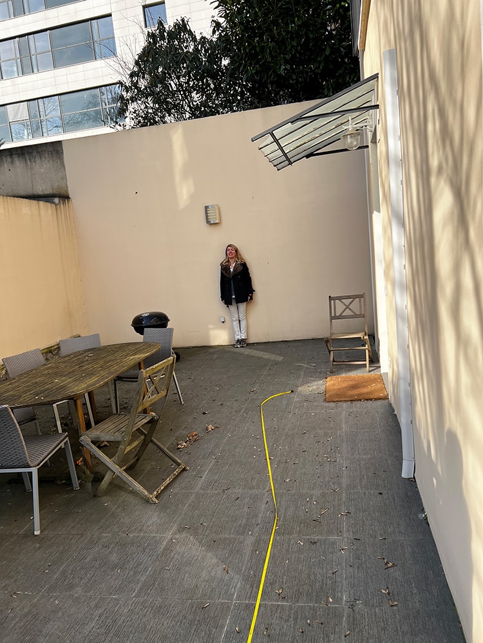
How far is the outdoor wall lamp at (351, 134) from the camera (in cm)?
512.5
